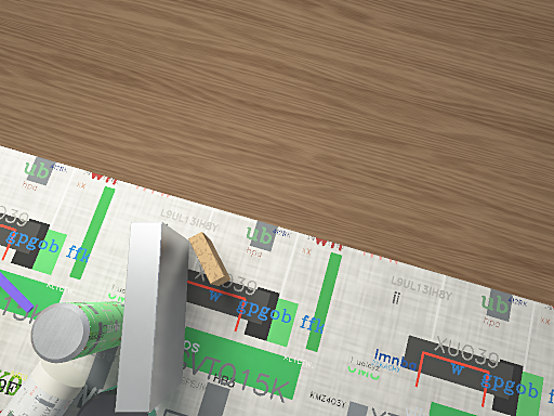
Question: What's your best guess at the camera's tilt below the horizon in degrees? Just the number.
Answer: 78

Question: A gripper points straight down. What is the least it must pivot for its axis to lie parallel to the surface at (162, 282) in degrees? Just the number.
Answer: 1

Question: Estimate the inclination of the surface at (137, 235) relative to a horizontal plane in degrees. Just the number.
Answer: 0

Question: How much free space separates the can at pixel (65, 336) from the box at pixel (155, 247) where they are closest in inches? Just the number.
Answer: 1

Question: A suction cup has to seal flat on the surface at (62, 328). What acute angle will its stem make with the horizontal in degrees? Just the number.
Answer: 90

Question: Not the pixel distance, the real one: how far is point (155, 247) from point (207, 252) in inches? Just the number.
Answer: 3

